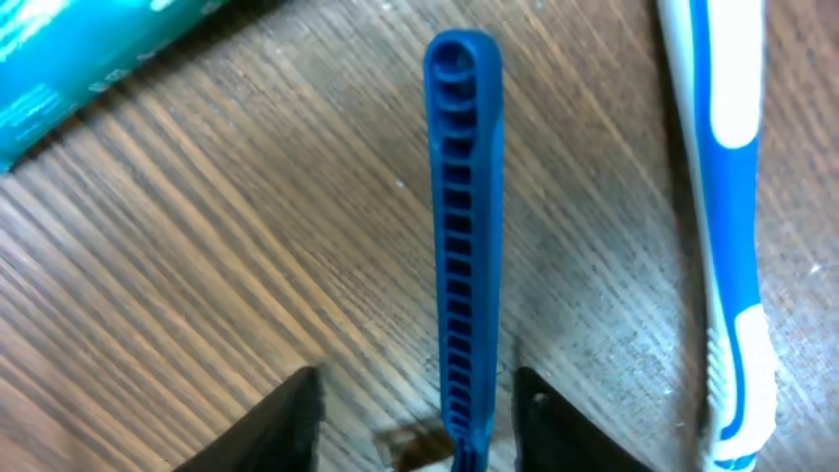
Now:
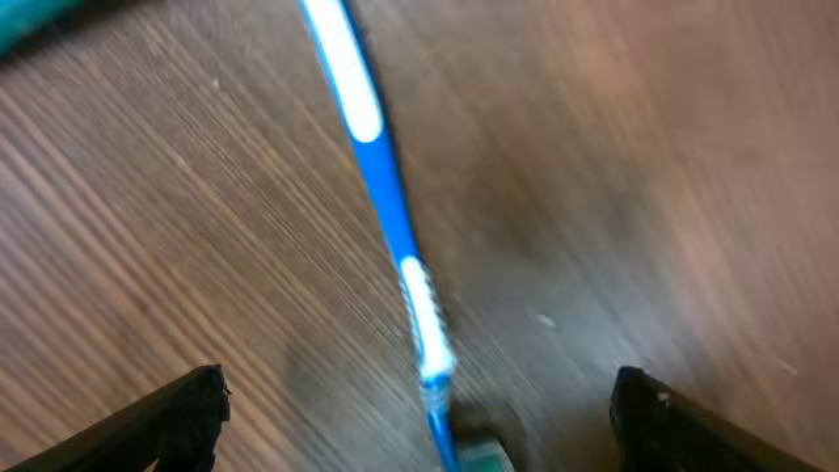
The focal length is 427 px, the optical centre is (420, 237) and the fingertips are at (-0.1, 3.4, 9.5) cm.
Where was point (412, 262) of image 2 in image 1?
[752, 311]
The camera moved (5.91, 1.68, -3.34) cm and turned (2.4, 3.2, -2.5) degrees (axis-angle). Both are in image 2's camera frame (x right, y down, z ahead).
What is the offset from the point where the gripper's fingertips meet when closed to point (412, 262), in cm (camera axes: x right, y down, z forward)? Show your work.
Match in image 1: (752, 311)
Lens distortion: small
Without the rotation = (752, 311) rotated by (-2.4, -3.2, 2.5) degrees = (714, 340)
Shift in x = 714 - 412 = 302 px
Pixels from centre = 714 - 420 = 294 px
Depth = (focal length × move right - pixels from centre × move ahead) / shift = (427 × 5.91 - 294 × (-3.34)) / 302 = (2523.57 - (-981.96)) / 302 = 3505.53 / 302 = 11.6 cm
Right of the camera = (x - centre x) × depth / focal length = (412 - 420) × 11.6 / 427 = -0.2 cm
Down from the camera = (y - centre y) × depth / focal length = (262 - 237) × 11.6 / 427 = 0.7 cm
Offset = (right, down, depth) - fingertips = (-0.2, 0.7, 11.6) - (-0.1, 3.4, 9.5) = (-0.1, -2.7, 2.1) cm
Between the fingers? no
